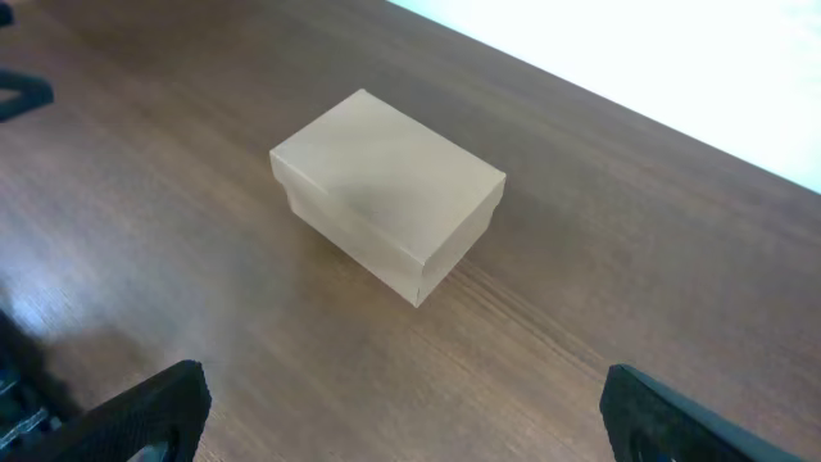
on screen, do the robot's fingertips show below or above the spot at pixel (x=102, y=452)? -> Above.
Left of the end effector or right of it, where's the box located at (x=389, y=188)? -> Left.
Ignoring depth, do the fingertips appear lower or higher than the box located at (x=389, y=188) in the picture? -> Lower.
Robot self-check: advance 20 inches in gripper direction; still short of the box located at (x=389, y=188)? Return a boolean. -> False
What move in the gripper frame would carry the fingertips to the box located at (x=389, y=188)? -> 0.7 inches to the left; 2.2 inches down; 12.0 inches forward.
